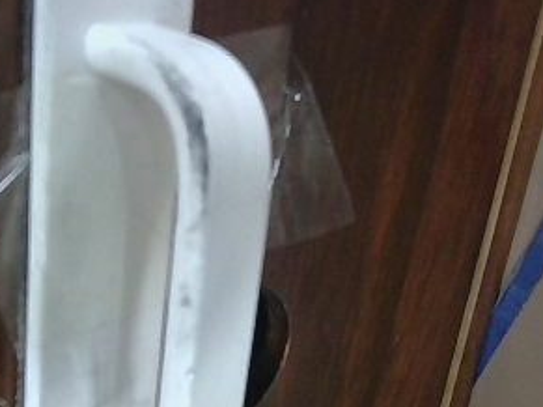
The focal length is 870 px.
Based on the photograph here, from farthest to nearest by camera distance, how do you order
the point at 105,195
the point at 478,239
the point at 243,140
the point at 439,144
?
the point at 478,239, the point at 439,144, the point at 105,195, the point at 243,140

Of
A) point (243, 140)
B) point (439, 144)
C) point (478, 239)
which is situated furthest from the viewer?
point (478, 239)

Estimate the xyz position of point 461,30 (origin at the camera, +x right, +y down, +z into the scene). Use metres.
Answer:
(0.046, -0.042, 0.218)

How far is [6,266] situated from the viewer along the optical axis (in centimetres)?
14.0

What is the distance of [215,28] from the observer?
16.0 cm

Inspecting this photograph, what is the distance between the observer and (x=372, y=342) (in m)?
0.240

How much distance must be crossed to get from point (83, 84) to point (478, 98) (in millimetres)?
129

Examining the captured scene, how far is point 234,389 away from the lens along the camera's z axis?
137 millimetres

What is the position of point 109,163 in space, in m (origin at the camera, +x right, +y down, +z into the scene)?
(-0.027, -0.007, 0.143)

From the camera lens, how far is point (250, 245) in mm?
128

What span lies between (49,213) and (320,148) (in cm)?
5.7

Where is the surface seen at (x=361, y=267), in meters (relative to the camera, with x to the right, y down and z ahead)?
(0.023, 0.017, 0.224)

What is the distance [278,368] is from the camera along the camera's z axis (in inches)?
8.49

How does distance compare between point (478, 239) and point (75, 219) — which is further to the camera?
point (478, 239)

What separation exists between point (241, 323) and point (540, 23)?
5.86 inches

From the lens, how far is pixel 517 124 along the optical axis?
25.2cm

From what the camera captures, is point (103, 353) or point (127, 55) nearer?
point (127, 55)

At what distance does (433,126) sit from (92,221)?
0.109 meters

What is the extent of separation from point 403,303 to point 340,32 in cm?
8.9

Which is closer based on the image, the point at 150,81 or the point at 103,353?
the point at 150,81

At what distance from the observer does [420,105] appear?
0.217 metres

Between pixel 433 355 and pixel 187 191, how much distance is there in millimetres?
164

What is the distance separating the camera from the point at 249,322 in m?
0.133
